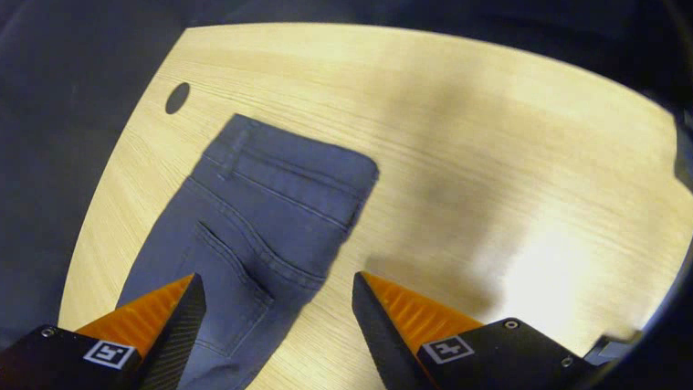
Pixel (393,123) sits 8.5 in from the camera.
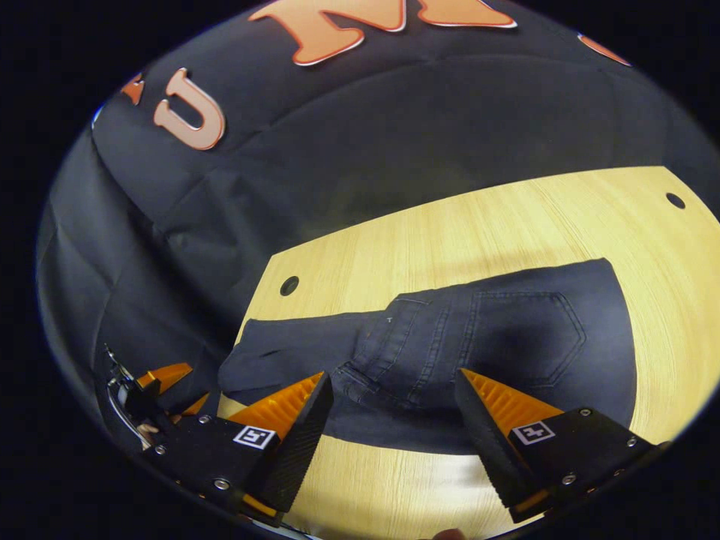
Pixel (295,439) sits 2.8 in from the camera.
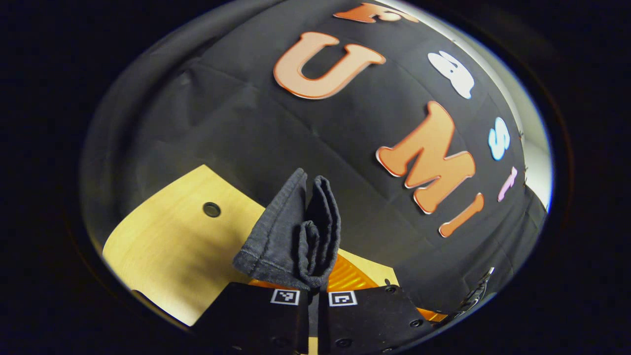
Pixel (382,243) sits 25.1 in from the camera.
